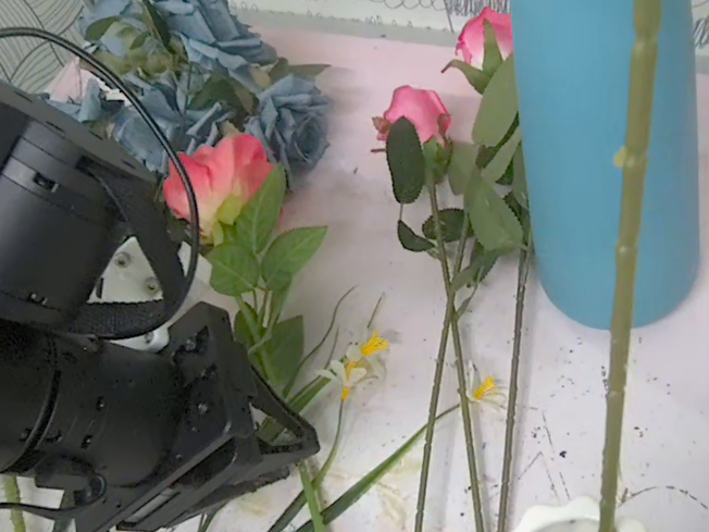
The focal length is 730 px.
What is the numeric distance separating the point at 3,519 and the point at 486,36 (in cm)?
43.0

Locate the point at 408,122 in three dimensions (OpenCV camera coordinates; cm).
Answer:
(4.2, -8.9, 50.8)

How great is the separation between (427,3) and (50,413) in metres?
0.484

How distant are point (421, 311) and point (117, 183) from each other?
9.49 inches

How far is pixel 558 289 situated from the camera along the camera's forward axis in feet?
1.349

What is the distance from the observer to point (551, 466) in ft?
1.246

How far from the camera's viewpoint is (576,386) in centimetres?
40.2

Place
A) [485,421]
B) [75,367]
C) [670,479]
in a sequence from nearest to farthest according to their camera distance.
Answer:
[75,367] → [670,479] → [485,421]

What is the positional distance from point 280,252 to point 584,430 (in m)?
0.214

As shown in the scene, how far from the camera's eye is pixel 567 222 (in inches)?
14.25

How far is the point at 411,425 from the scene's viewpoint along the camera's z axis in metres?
0.427

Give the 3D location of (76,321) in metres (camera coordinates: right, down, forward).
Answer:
(-0.091, 0.020, 0.282)

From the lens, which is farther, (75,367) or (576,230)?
(576,230)

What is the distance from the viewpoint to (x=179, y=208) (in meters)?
0.543

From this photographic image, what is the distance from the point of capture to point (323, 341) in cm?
48.5

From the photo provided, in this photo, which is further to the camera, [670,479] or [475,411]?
[475,411]

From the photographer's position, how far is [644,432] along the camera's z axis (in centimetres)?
37.1

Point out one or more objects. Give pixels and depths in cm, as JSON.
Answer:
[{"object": "blue vase", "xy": [600, 122], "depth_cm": 30.8}]
